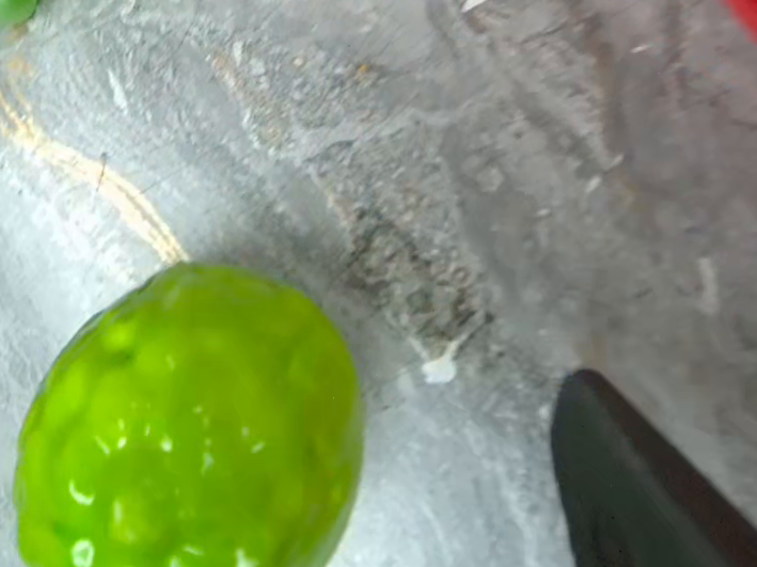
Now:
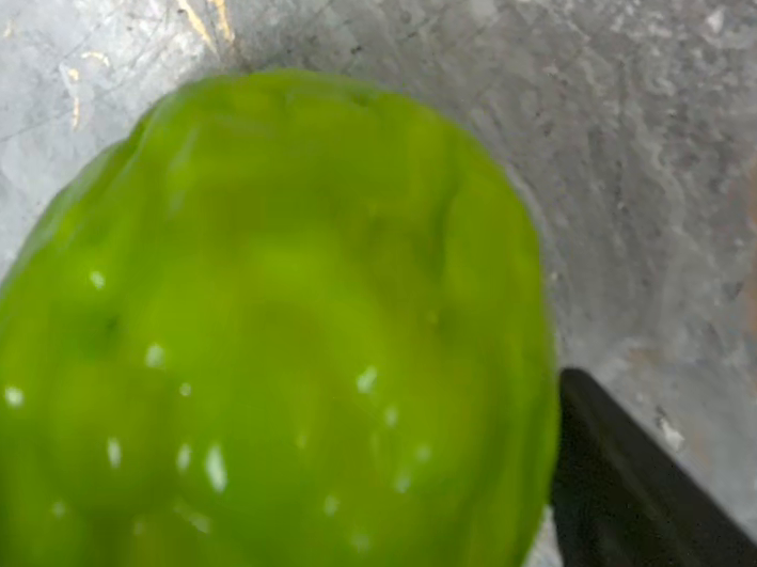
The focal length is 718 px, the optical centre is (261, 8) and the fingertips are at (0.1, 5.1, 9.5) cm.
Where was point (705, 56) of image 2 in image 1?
[539, 435]
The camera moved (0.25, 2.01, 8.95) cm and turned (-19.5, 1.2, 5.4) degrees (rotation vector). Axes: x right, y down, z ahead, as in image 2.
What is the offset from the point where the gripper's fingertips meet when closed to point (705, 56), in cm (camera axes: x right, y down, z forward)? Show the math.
Same point in image 1: (539, 435)
Lens distortion: small
Without the rotation = (539, 435) rotated by (19.5, -1.2, -5.4) degrees = (513, 126)
Parallax in x = 513 − 705 = -192 px
Pixels from centre = 513 − 261 = 252 px
Depth = (focal length × move right − pixels from centre × move ahead) ÷ parallax = (718 × 0.25 − 252 × 8.95) ÷ (-192) = (179.5 − 2255.4) ÷ (-192) = -2075.9 ÷ (-192) = 10.8 cm
Right of the camera = (x − centre x) × depth ÷ focal length = (705 − 261) × 10.8 ÷ 718 = 6.7 cm
Down from the camera = (y − centre y) × depth ÷ focal length = (56 − 8) × 10.8 ÷ 718 = 0.7 cm
From the fingertips = (right, down, depth) − fingertips = (6.7, 0.7, 10.8) − (0.1, 5.1, 9.5) = (6.6, -4.4, 1.3) cm
Would the fingertips close on that exact spot? no
